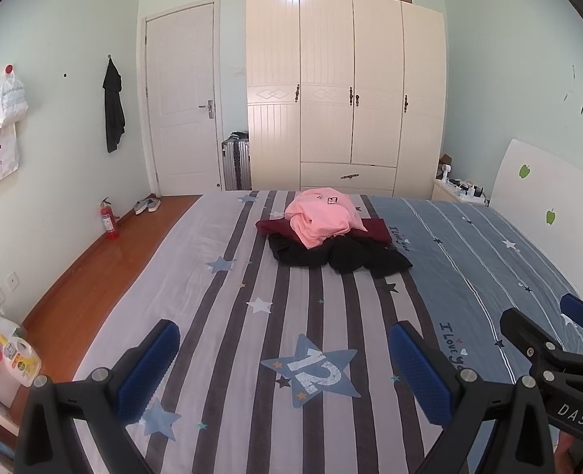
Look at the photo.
1. Distance of the striped bedspread at column 227, row 306 from the lens (centimetres)?
68.4 centimetres
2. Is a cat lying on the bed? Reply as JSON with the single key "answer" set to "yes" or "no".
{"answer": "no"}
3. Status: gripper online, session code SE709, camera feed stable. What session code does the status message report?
The session code is SE709.
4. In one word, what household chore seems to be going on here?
Laundry
5. What's the depth to the dark red garment at column 274, row 227 (centimetres)?
98.2 centimetres
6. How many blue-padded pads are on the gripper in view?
Two pads
